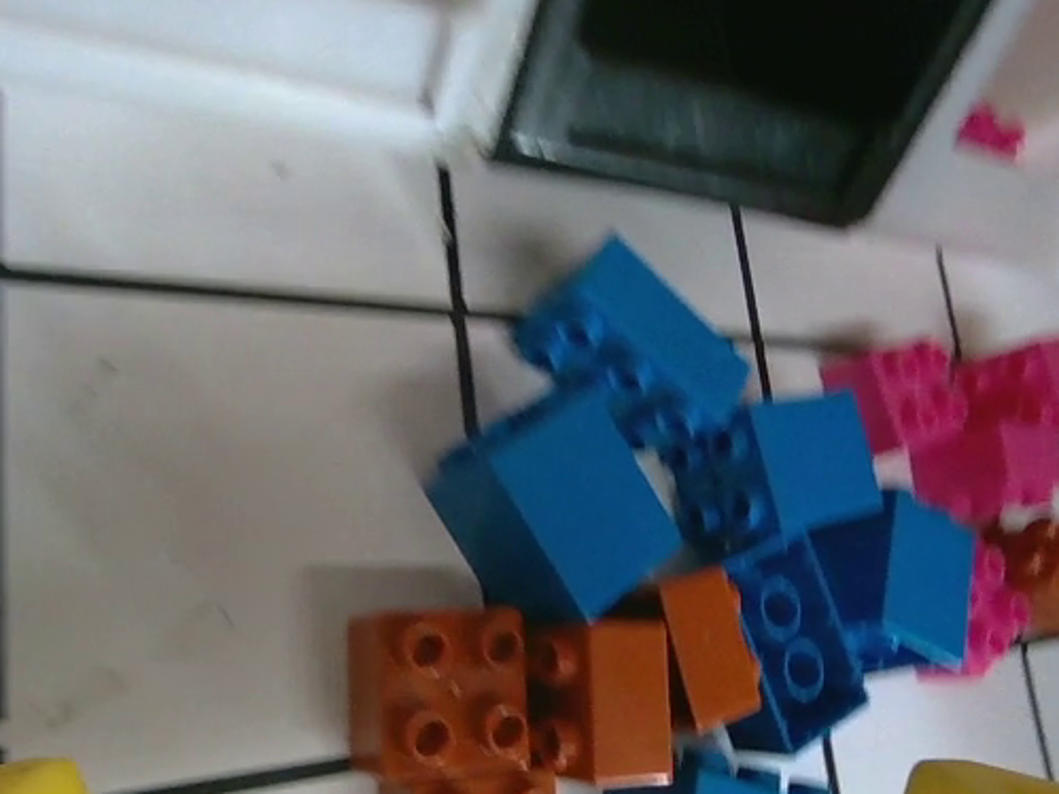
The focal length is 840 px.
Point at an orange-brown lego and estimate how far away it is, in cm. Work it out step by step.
Position in the image: (599, 676)
Edge pixels: (596, 625), (603, 786)
Span in pixels = sqrt((603 - 596)**2 + (786 - 625)**2) = 161 px
Actual span ~ 3.1 cm
Depth = focal length * actual span / span in pixels = 840 * 3.1 / 161 = 16.2 cm
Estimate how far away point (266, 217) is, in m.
0.186
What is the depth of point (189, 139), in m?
0.181
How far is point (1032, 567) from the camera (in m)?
0.247
